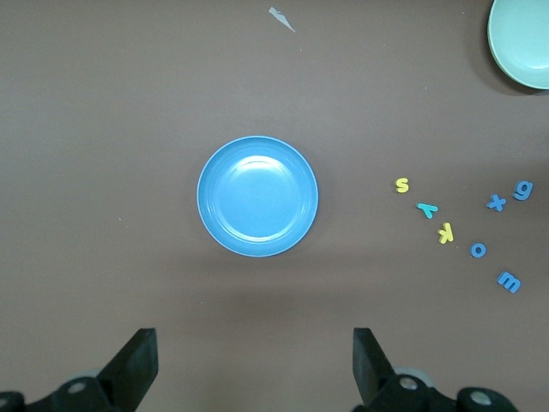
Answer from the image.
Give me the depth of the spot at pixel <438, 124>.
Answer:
554 mm.
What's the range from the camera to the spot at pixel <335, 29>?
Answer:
540 mm.
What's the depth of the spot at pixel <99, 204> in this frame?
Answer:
570 mm.
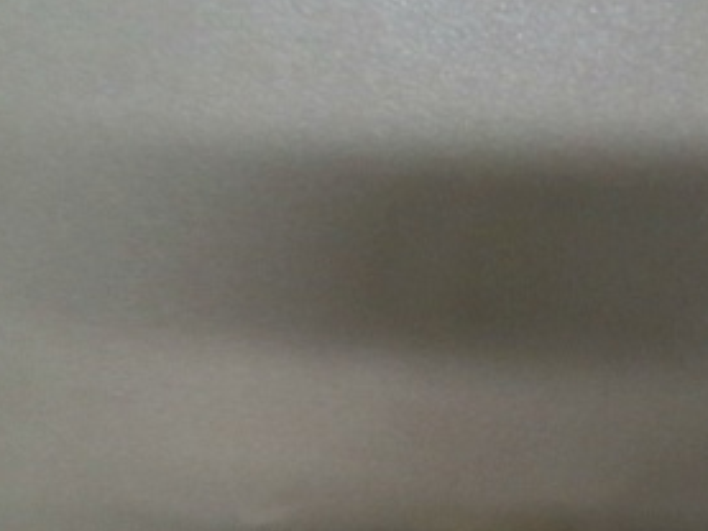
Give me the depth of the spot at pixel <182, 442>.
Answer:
160 mm.
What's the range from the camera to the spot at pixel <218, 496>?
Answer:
160 mm.
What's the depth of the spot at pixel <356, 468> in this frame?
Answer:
155 mm.
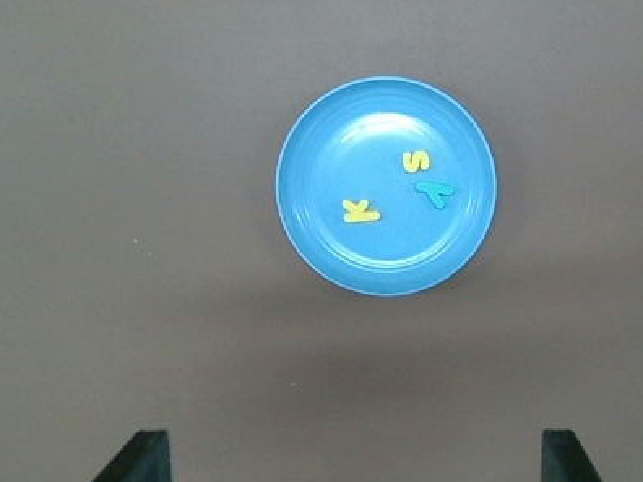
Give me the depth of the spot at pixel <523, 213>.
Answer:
574 mm.
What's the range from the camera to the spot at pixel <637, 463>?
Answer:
601 mm.
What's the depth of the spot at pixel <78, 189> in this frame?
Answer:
618 mm.
